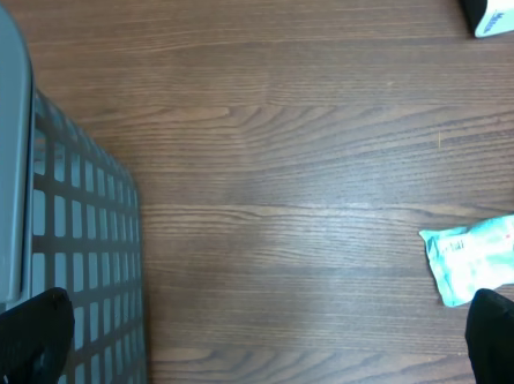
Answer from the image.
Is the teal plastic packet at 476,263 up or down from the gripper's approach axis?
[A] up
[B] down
[B] down
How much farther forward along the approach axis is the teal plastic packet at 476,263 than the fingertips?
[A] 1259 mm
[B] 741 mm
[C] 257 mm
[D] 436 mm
[C] 257 mm
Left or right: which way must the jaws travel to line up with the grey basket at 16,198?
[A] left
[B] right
[A] left
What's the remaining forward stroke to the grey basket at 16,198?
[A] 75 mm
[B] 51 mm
[A] 75 mm
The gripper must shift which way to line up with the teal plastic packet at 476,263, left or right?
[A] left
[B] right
[B] right
